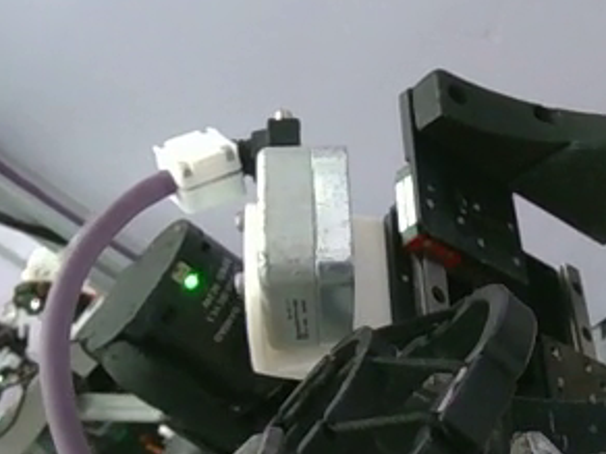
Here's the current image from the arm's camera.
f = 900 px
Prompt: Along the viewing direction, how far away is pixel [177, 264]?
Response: 30.2 cm

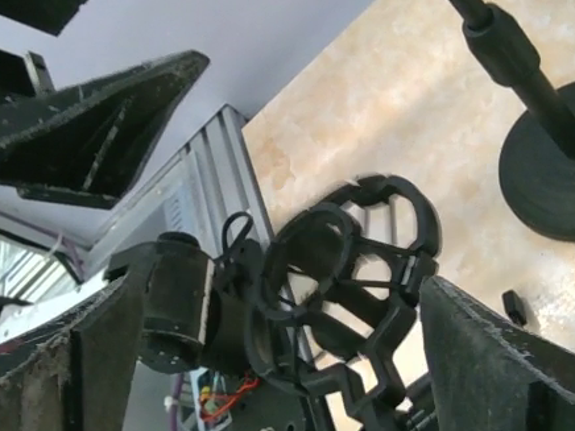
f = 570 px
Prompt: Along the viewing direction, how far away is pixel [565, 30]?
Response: 40.6 cm

